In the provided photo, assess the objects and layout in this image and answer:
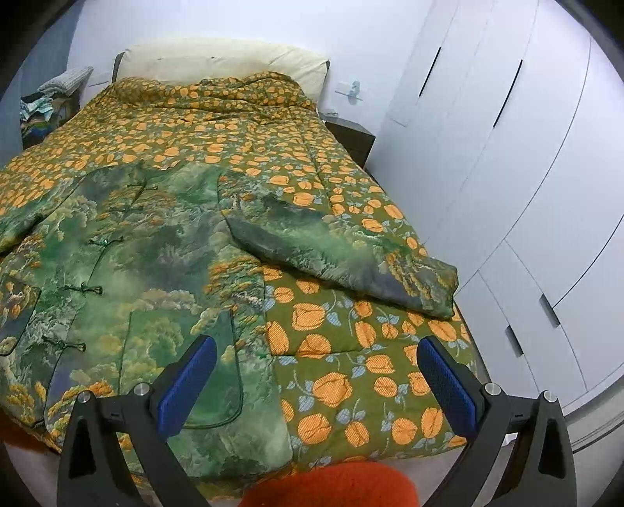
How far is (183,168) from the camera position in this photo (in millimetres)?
461

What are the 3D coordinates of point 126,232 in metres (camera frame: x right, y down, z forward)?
(-0.312, -0.059, 0.304)

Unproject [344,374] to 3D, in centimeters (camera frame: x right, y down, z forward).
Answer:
(3.6, 12.7, 26.1)

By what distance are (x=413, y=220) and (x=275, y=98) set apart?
1.245 meters

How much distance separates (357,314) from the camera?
33.9 centimetres

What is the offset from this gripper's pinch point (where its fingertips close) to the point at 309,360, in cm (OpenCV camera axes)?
(-0.6, 7.4, 13.8)

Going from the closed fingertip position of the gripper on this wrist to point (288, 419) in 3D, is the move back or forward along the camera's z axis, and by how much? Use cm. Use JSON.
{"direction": "forward", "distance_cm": 7.1}

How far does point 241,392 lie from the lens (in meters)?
0.202

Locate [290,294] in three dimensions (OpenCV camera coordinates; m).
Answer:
(-0.032, 0.038, 0.332)

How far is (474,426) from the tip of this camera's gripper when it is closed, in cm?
9.4

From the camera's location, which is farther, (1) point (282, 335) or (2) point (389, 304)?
(2) point (389, 304)

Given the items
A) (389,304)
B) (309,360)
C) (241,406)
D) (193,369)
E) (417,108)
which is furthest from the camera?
(417,108)

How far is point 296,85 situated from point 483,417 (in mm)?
1791

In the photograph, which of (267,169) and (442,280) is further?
(267,169)

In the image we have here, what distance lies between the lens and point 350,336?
1.014 ft

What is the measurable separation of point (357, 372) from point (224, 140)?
0.805 meters

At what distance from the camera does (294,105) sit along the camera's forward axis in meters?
1.260

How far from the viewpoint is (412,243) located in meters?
0.495

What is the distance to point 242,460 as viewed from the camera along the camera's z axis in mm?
152

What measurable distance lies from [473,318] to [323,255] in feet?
3.602

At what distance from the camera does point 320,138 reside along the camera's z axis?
969 mm

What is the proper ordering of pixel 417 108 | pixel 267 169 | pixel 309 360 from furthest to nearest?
pixel 417 108
pixel 267 169
pixel 309 360

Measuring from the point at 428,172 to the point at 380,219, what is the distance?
1.209 meters

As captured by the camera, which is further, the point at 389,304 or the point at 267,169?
the point at 267,169

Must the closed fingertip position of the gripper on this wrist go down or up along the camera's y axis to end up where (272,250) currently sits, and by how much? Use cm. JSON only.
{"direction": "up", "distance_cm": 6.0}

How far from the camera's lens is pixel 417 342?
324mm

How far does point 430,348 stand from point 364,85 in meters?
2.198
